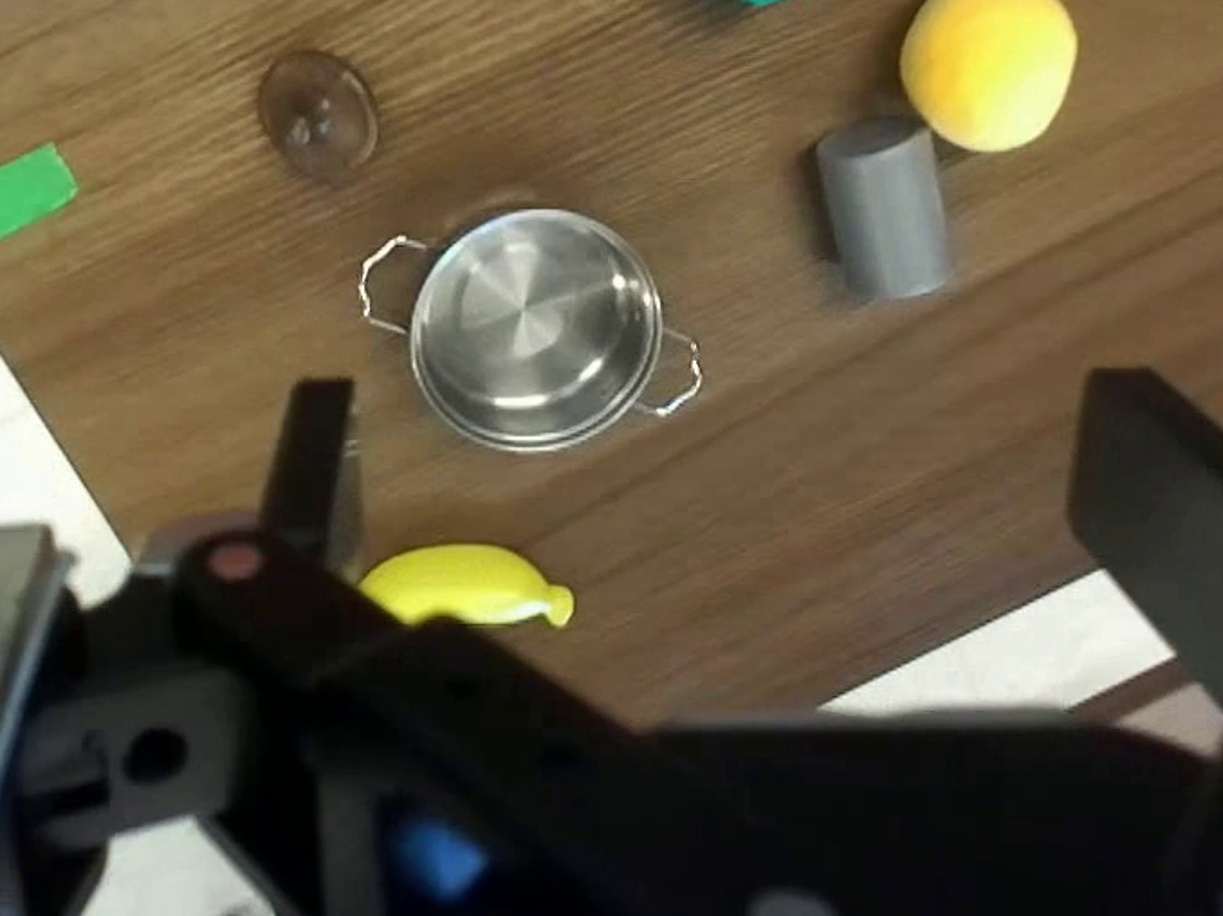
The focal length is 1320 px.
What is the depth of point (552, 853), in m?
0.076
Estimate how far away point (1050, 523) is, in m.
0.612
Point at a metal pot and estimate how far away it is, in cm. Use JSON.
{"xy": [536, 332], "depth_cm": 54.1}
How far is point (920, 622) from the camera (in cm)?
61.8
